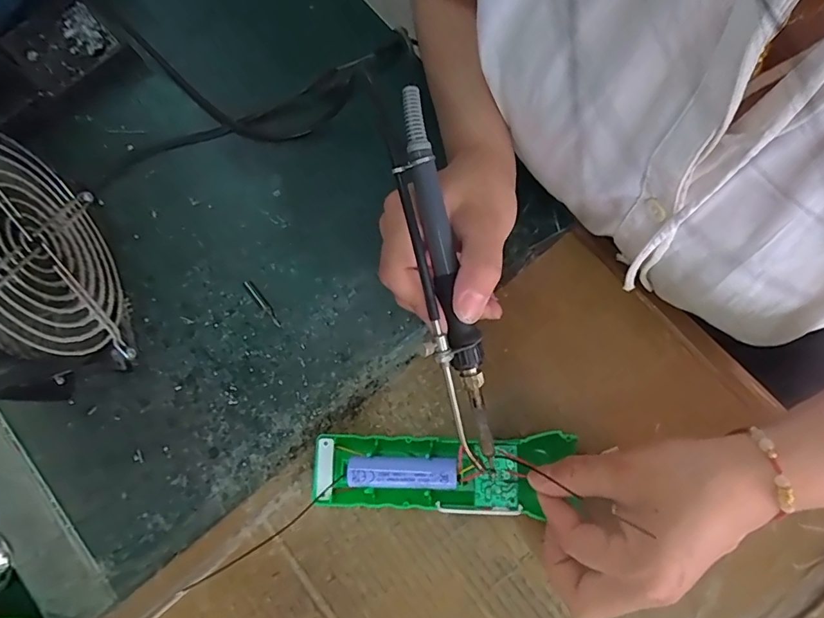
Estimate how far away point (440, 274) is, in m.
0.24
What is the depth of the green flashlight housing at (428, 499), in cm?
28.8
